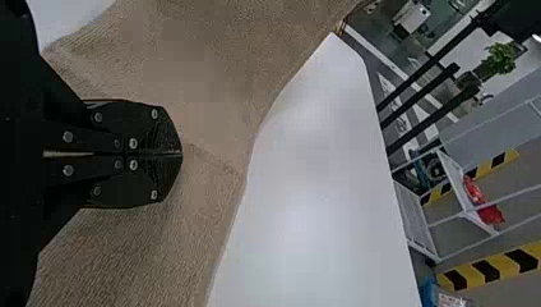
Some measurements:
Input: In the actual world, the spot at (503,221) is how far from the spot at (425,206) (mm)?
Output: About 648 millimeters
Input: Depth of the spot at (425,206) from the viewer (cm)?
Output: About 217 centimeters
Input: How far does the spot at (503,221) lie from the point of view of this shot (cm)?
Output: About 153 centimeters
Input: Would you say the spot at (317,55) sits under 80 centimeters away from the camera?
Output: Yes
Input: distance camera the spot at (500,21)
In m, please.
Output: About 1.53 meters
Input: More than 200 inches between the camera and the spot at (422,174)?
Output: No
